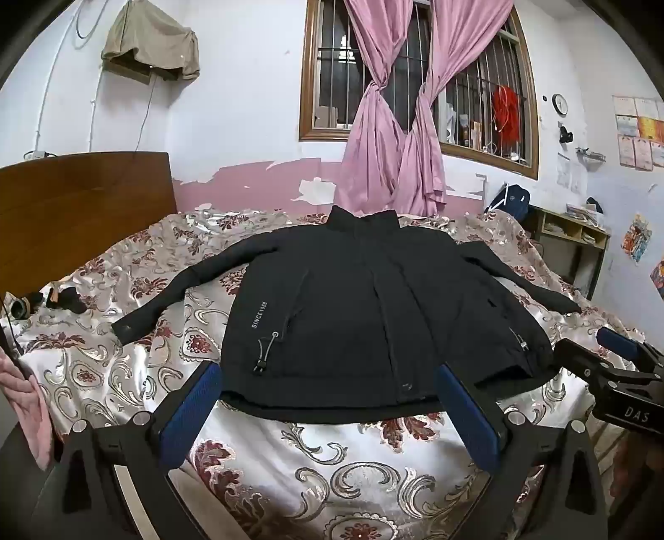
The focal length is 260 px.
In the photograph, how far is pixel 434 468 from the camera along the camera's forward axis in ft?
0.644

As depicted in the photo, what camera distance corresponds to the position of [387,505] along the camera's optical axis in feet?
0.560

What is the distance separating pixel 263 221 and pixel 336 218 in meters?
0.552

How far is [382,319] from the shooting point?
0.329 m

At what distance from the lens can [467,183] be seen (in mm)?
1477

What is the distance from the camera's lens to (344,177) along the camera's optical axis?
146.7 cm

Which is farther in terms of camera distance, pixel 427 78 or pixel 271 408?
pixel 427 78

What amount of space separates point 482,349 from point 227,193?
5.283ft

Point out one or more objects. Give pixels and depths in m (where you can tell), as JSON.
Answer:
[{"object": "wooden headboard", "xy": [81, 208]}, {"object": "black jacket", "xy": [367, 300], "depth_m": 0.369}, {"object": "shiny floral cover", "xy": [316, 472], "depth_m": 0.201}]

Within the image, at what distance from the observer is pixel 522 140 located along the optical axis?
1394 millimetres

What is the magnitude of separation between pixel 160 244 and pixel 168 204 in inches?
22.83

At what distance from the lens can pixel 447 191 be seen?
1.498 metres

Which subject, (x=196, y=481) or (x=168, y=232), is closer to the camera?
(x=196, y=481)

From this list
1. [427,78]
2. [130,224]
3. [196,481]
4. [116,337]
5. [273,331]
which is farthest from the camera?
[427,78]

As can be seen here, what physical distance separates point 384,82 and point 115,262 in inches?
66.98

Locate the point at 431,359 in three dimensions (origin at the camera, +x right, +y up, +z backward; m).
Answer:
(0.114, -0.100, -0.267)

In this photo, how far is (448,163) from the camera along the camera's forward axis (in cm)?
143.8

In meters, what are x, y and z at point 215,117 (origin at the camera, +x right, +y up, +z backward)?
(-0.738, 0.995, -1.332)
